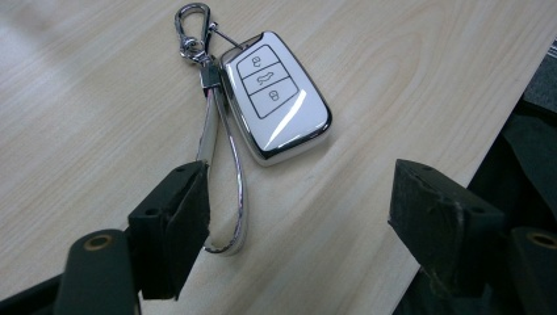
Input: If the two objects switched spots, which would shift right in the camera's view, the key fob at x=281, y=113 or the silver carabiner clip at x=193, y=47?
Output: the silver carabiner clip
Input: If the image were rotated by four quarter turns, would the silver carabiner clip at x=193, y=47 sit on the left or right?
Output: left
